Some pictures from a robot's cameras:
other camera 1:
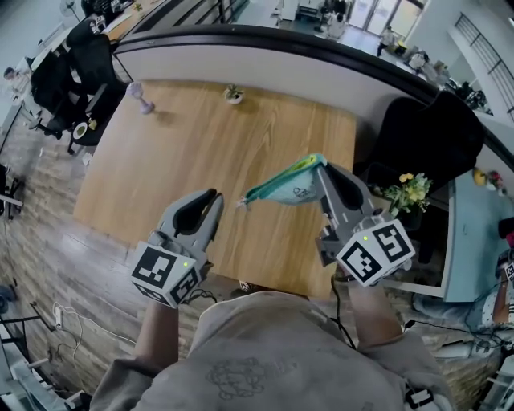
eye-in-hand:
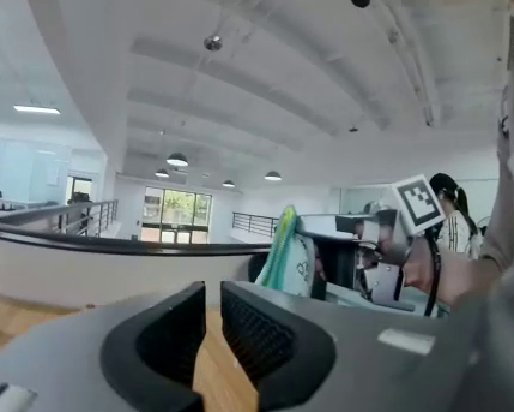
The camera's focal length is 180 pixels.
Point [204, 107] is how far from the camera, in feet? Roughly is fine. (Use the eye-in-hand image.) It's about 14 ft away.
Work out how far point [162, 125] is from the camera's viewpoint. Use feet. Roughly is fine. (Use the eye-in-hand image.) Point [162, 125] sits about 15 ft away.
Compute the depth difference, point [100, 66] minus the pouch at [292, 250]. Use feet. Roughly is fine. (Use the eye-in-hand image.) Point [100, 66] is 3 ft farther back.
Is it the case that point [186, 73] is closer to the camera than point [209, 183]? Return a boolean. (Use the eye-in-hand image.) true
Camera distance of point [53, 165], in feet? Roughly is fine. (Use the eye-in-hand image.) It's roughly 9 ft from the lens.
